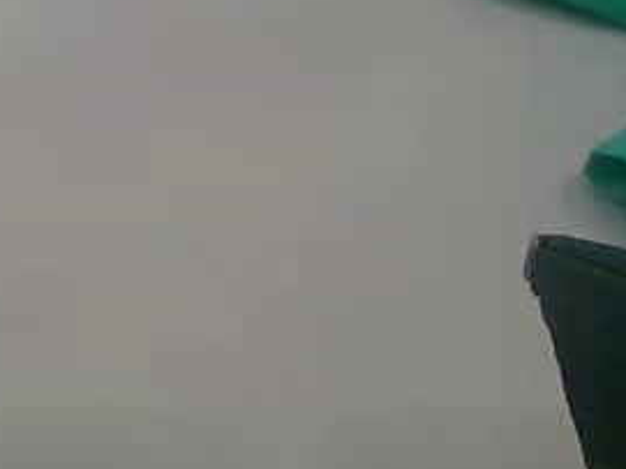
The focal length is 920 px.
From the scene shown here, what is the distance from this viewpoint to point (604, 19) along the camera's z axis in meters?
0.260

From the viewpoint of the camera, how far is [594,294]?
0.095 meters

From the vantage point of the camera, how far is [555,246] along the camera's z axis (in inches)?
4.12

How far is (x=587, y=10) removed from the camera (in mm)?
258

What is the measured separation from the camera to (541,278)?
0.107m

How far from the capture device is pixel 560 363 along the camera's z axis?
103 mm

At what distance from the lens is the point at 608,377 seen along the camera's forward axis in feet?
0.305
